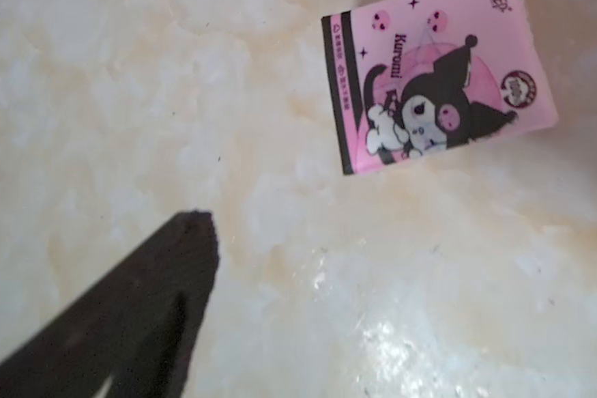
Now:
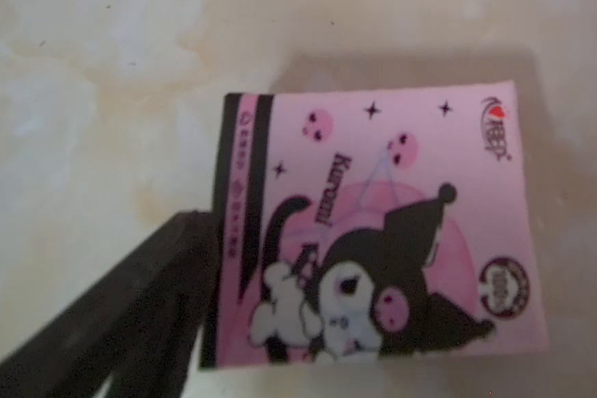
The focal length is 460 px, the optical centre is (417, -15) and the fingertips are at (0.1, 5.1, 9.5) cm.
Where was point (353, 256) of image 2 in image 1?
[419, 92]
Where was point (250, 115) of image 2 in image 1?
[338, 25]
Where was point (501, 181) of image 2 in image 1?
[507, 25]
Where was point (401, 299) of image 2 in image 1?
[453, 110]
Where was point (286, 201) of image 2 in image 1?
[372, 70]
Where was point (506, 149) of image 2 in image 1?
[507, 4]
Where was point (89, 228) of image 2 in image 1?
[265, 125]
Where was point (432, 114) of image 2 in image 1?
out of view
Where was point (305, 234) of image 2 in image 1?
[387, 86]
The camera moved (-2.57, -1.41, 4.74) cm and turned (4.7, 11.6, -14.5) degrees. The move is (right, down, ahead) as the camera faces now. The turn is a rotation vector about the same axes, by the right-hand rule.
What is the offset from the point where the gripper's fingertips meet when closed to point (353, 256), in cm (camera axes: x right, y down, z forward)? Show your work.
Match in image 1: (419, 92)
Lens distortion: small
Corrected for the turn = (419, 92) rotated by (-4.7, -11.6, 14.5) degrees = (291, 121)
Shift in y = 121 - 256 = -135 px
Pixels from centre = 121 - (-15) = 136 px
Depth = (focal length * move down - pixels from centre * move ahead) / shift = (460 * (-1.41) - 136 * 4.74) / (-135) = (-648.6 - 644.64) / (-135) = -1293.24 / (-135) = 9.6 cm
Right of the camera ~ -1.3 cm
Down from the camera ~ 5.3 cm
From the fingertips = (right, down, depth) - fingertips = (-1.3, 5.3, 9.6) - (0.1, 5.1, 9.5) = (-1.4, 0.2, 0.1) cm
Between the fingers? yes
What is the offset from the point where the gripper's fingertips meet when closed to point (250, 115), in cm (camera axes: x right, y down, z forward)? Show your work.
Match in image 1: (338, 25)
Lens distortion: small
Corrected for the turn = (338, 25) rotated by (-4.7, -11.6, 14.5) degrees = (224, 32)
Shift in y = 32 - 115 = -83 px
Pixels from centre = 32 - (-15) = 47 px
Depth = (focal length * move down - pixels from centre * move ahead) / shift = (460 * (-1.41) - 47 * 4.74) / (-83) = (-648.6 - 222.78) / (-83) = -871.38 / (-83) = 10.5 cm
Right of the camera ~ -3.8 cm
Down from the camera ~ 2.8 cm
From the fingertips = (right, down, depth) - fingertips = (-3.8, 2.8, 10.5) - (0.1, 5.1, 9.5) = (-3.9, -2.3, 1.0) cm
Between the fingers? no
